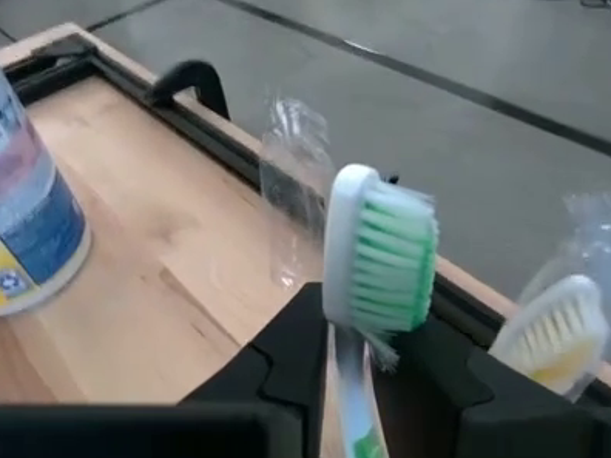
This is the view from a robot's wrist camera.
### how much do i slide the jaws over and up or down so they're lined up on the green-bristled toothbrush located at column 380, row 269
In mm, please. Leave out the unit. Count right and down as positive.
(+3, -18)

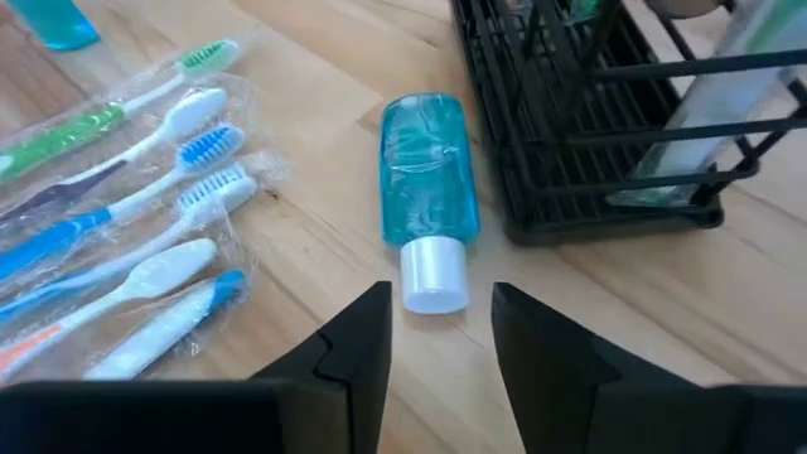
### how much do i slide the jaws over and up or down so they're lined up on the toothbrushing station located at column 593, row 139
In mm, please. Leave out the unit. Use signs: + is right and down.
(+40, -40)

